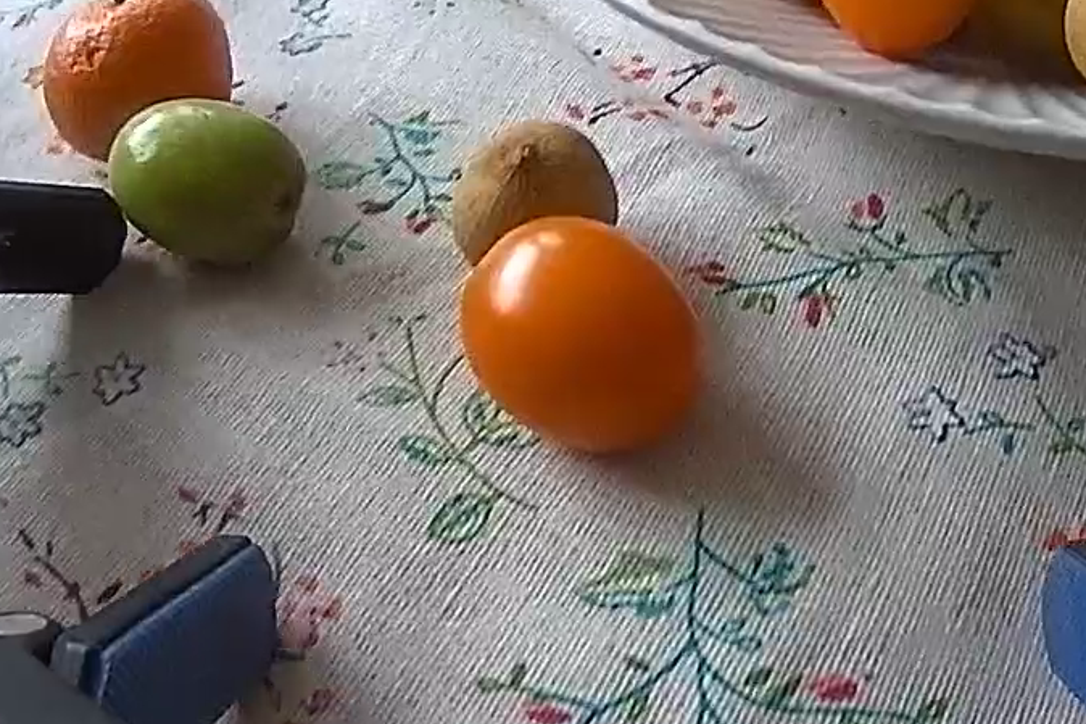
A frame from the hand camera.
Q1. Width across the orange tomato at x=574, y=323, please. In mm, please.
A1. 35 mm

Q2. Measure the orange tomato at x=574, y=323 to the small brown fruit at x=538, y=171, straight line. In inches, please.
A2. 1.3 in

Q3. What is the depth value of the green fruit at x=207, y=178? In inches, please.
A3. 7.2 in

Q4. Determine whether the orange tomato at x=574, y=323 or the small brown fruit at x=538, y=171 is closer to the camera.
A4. The orange tomato

